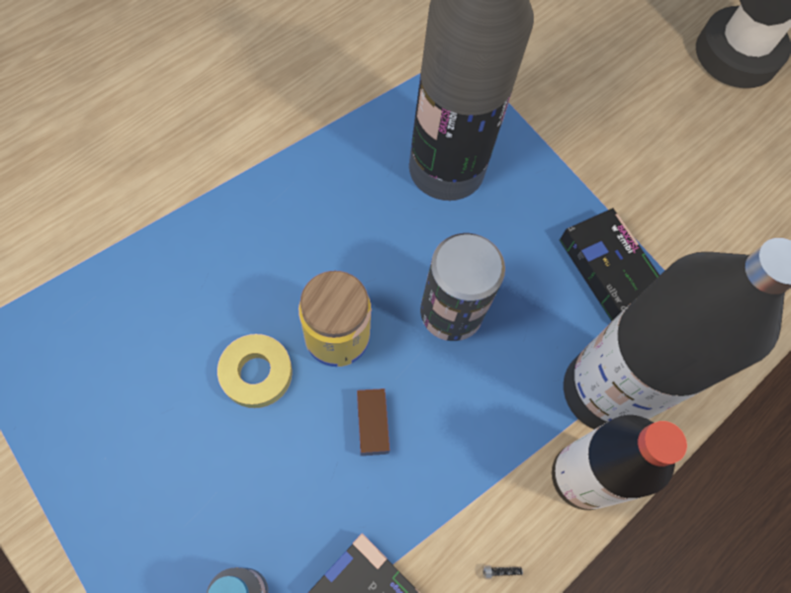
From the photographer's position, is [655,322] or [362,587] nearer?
[655,322]

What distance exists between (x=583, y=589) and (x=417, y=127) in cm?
95.1

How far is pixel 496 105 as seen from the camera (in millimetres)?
618

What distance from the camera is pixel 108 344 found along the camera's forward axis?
26.77 inches

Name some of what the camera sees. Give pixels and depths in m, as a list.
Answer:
- bolt (500, 571): 0.612 m
- block (373, 422): 0.644 m

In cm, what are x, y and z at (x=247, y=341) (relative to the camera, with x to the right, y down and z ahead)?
(-14.6, 4.4, 66.9)

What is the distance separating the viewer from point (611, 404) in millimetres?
599

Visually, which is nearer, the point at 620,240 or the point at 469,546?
the point at 469,546

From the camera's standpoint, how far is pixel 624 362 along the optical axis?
0.54 metres

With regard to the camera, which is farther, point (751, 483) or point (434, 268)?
point (751, 483)

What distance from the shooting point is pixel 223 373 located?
65.6 centimetres

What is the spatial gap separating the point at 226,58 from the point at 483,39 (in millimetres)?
401

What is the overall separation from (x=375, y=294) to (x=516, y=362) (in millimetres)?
163

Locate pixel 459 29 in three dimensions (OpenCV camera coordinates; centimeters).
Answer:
(5.1, -21.2, 53.9)

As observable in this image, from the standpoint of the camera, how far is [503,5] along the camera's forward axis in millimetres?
524

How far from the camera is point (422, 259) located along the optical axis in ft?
2.41

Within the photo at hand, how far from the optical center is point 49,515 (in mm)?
618

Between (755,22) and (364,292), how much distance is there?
1.867ft
